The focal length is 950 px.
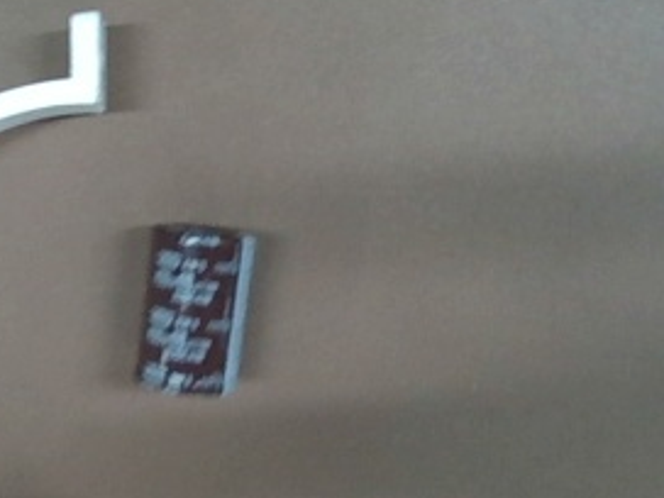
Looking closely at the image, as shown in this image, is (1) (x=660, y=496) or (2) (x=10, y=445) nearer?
(2) (x=10, y=445)

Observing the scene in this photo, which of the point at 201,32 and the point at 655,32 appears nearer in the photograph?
the point at 201,32

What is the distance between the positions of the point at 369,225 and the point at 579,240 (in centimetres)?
6.6

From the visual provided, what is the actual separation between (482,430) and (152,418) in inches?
4.13

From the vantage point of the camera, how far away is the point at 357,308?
29.9 centimetres

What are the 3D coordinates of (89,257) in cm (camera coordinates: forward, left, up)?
(28.1, 7.4, -0.3)

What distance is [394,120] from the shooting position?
0.966 feet

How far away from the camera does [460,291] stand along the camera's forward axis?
30.4 centimetres

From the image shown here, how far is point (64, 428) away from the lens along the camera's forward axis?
0.285 metres

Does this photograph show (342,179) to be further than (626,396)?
No

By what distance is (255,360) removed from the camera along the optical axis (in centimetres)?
29.4

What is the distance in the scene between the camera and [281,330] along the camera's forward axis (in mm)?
295

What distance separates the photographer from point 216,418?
294mm

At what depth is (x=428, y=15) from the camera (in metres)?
0.293

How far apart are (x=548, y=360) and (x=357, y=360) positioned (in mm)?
61

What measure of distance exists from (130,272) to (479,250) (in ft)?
0.354

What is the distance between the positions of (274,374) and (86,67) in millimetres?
110

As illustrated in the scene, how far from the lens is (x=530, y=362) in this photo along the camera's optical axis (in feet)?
1.021

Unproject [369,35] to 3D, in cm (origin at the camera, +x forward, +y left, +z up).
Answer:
(29.0, -1.0, 6.3)

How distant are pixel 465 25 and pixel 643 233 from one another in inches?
3.37

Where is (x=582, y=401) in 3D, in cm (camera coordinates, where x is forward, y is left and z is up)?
(31.6, -7.8, -4.9)
